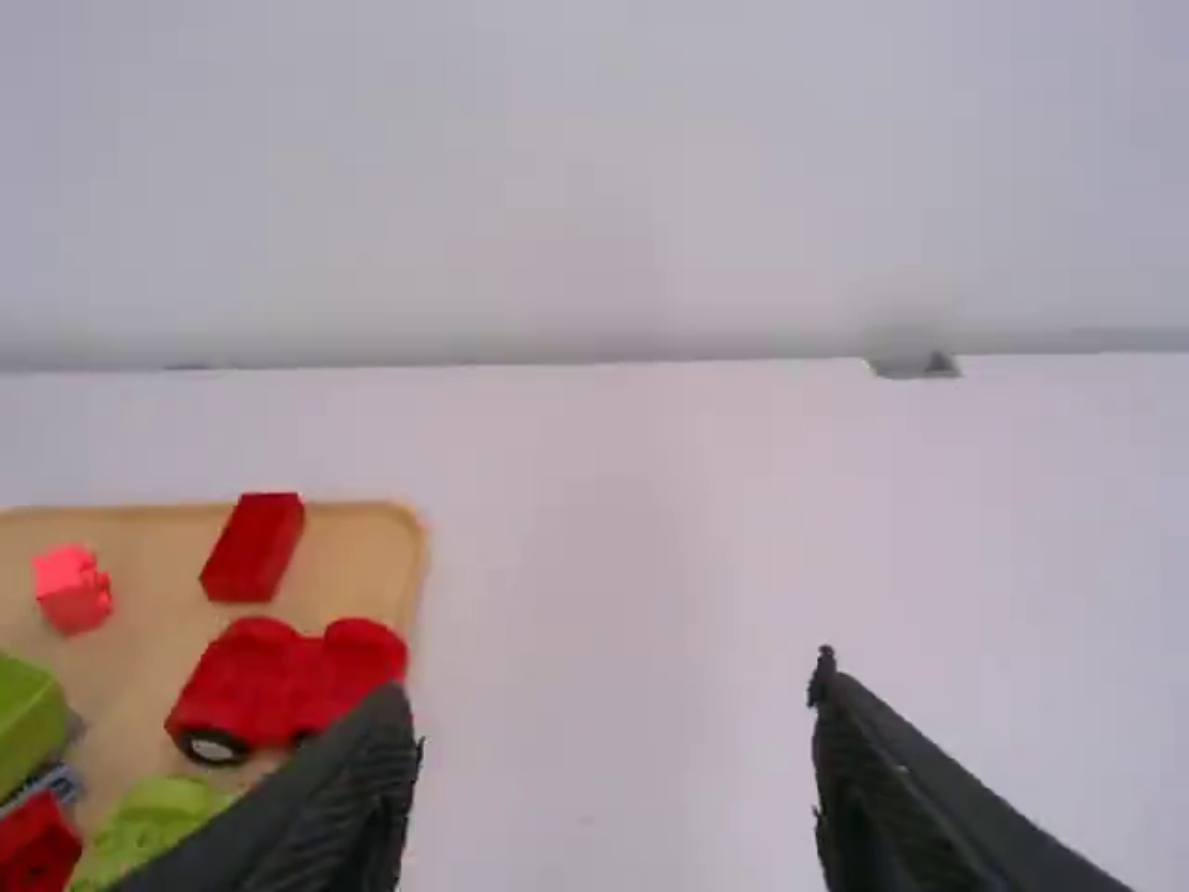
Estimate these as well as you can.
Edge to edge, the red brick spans 4 cm.
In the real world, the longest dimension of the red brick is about 7 cm.
